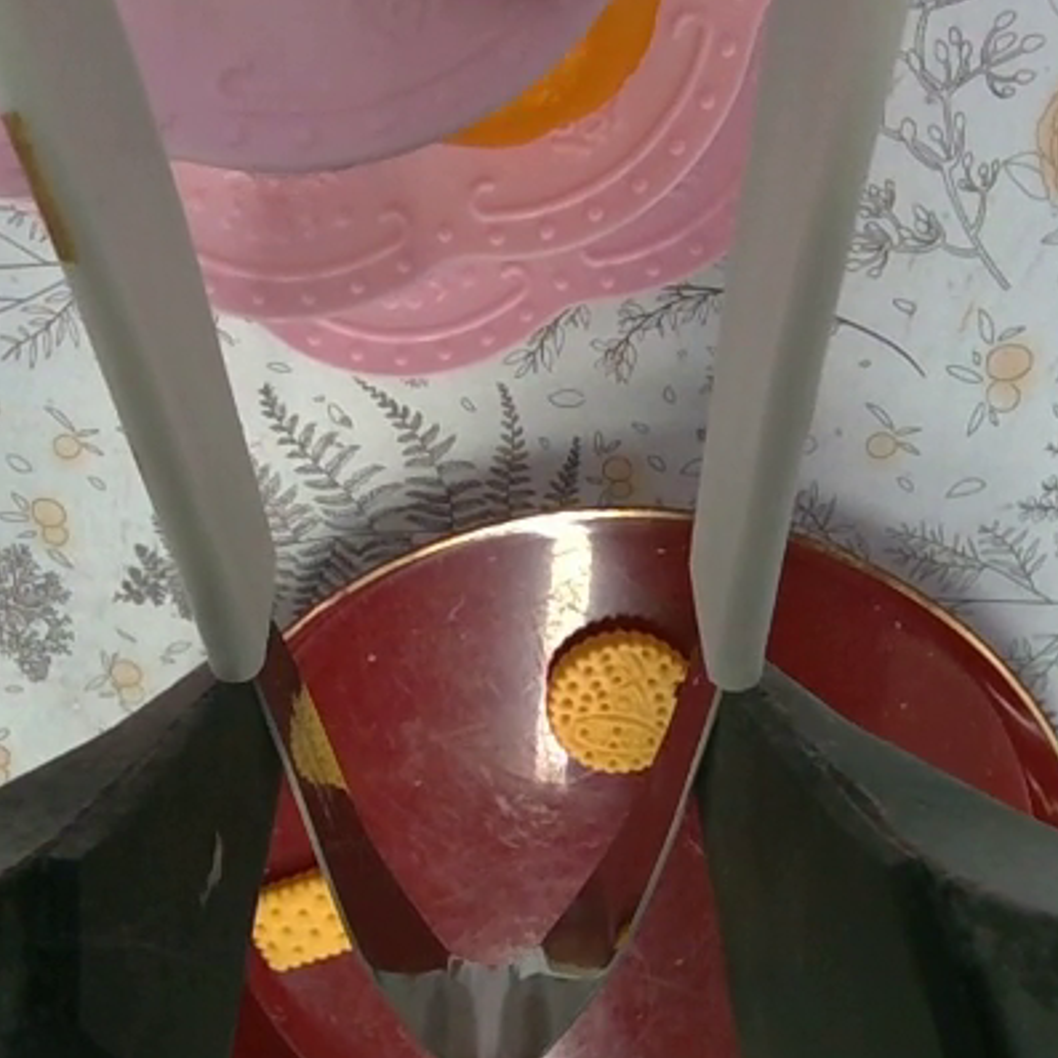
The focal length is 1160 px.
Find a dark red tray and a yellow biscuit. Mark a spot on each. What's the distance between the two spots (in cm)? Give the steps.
Dark red tray: at (427, 643), depth ≈ 37.0 cm
Yellow biscuit: at (616, 675), depth ≈ 35.8 cm
Gap across the image ≈ 6.0 cm
Depth gap = 37.0 − 35.8 = 1.2 cm
Distance = √(gap across the image² + depth gap²) = √(6.0² + 1.2²) = 6.1 cm
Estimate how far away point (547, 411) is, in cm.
34.8
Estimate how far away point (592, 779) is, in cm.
38.2
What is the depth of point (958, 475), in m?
0.34
